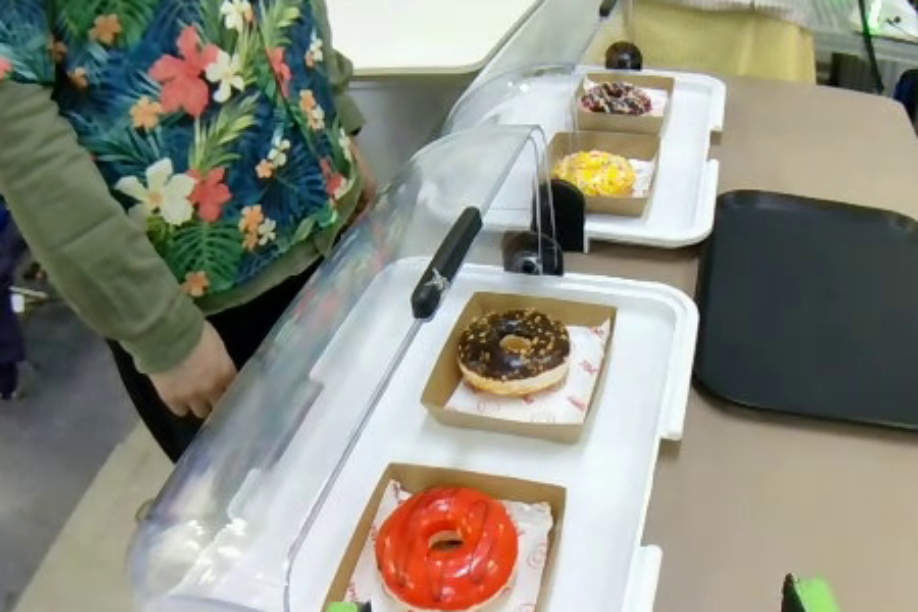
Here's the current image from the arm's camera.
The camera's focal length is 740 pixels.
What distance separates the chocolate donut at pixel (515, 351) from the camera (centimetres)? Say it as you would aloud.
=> sixty centimetres
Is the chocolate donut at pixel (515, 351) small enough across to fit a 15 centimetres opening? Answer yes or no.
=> yes
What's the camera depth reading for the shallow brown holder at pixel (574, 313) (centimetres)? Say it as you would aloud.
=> sixty-four centimetres
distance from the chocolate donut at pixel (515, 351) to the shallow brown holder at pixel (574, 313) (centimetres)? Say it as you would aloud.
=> eight centimetres
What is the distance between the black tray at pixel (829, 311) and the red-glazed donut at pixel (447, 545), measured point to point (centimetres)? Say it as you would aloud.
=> forty-two centimetres
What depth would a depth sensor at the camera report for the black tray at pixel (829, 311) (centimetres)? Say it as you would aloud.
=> sixty-six centimetres
